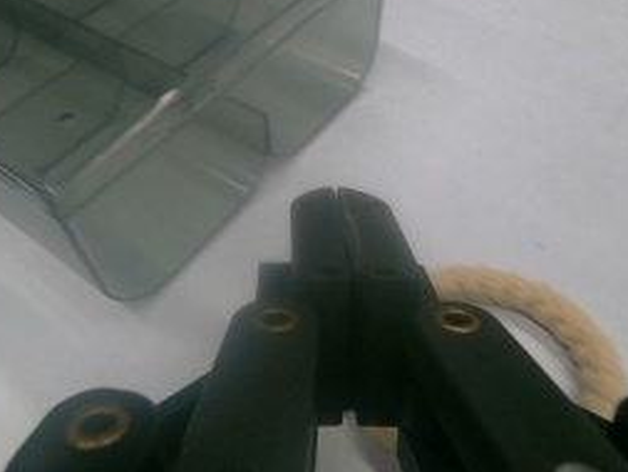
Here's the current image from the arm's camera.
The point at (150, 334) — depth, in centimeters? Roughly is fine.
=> 13
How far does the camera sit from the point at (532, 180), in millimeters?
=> 161
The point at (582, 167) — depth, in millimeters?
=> 164
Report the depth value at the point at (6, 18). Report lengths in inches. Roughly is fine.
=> 8
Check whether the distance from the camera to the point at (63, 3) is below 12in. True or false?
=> true
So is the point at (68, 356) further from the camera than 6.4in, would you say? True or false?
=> false
